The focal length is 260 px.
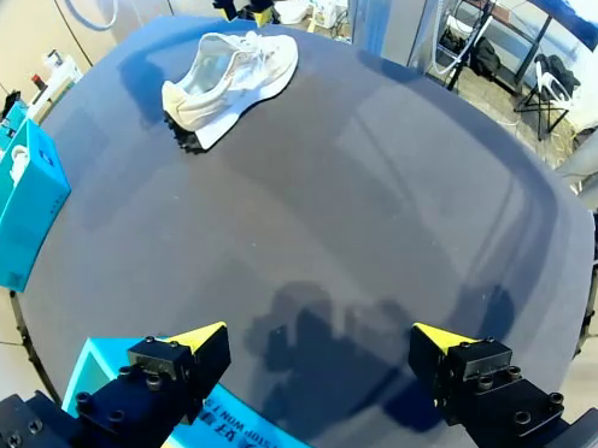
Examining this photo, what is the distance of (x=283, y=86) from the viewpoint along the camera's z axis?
0.40 meters

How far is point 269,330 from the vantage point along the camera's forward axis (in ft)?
0.92

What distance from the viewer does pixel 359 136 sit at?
1.210ft

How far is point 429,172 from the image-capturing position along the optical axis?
34.0cm

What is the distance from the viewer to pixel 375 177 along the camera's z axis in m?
0.34

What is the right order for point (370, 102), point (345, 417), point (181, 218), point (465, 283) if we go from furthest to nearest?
1. point (370, 102)
2. point (181, 218)
3. point (465, 283)
4. point (345, 417)

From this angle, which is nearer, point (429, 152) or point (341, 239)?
point (341, 239)

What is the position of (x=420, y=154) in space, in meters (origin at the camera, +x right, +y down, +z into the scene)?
(0.185, -0.109, 0.352)

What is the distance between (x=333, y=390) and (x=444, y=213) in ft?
0.90

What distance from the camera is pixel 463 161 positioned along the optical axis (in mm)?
345

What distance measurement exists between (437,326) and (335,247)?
0.17 m

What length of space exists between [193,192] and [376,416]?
38.9 centimetres

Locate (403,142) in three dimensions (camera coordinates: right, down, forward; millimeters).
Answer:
(161, -129, 361)

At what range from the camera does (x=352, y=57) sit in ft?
1.48

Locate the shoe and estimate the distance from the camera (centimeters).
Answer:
(228,81), 32.3 centimeters

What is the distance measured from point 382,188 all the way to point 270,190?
153mm

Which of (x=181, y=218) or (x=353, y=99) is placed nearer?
(x=181, y=218)

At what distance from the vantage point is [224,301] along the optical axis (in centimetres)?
29.4
